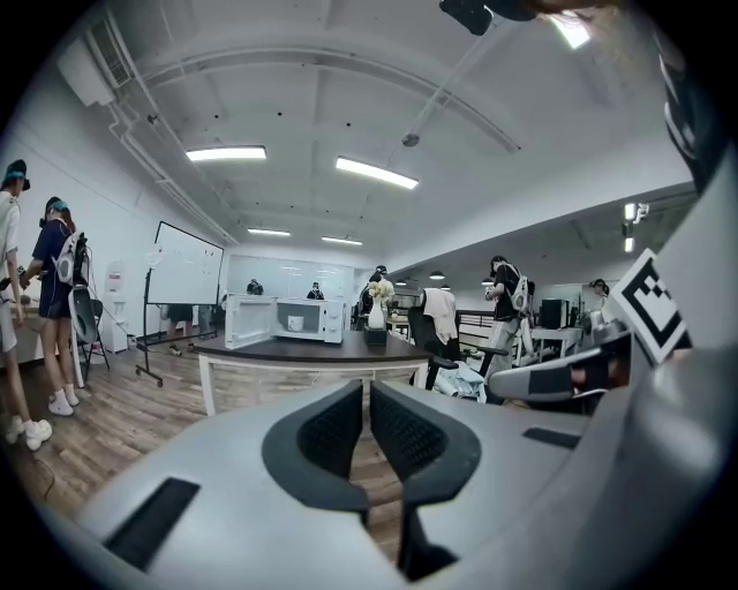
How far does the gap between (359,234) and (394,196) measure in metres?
2.35

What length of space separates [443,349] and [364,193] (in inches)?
168.54

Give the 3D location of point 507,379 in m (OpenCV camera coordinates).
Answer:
(0.121, 0.074, 0.119)

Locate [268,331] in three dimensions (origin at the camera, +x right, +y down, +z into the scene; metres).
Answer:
(-0.603, 0.218, 0.945)

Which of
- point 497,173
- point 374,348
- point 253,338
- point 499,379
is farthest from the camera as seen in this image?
point 497,173

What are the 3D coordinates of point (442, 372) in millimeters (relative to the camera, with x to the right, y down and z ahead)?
(525, 561, 1137)

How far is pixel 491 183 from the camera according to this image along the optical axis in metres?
2.35

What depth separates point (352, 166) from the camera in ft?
6.76

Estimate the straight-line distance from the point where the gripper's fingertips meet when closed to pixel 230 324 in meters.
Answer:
0.82

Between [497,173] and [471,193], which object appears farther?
[471,193]

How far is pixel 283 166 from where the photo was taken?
3.07 metres

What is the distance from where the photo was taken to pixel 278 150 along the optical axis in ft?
8.45

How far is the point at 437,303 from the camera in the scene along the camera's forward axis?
130.8 cm

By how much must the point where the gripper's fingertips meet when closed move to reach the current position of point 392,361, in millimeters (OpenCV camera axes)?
(111, 283, 735)

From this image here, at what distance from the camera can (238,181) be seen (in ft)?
10.87

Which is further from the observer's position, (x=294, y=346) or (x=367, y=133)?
(x=367, y=133)

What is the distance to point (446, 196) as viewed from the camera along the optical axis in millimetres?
3406

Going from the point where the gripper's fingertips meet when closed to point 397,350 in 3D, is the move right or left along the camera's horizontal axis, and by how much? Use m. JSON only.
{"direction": "right", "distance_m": 0.152}

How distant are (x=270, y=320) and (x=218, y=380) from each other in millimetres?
1636

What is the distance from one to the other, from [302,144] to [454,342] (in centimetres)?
391.1

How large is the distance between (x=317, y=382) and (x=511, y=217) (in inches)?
146.45

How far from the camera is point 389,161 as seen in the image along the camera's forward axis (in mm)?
2928

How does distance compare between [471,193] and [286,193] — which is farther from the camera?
[286,193]

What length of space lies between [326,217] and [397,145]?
11.172 ft

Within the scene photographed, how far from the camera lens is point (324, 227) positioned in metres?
5.90

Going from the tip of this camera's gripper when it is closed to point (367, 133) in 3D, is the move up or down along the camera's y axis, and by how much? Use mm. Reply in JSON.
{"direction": "up", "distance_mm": 2770}

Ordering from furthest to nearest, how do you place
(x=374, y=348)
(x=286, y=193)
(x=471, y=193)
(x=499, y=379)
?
(x=286, y=193) > (x=471, y=193) > (x=374, y=348) > (x=499, y=379)
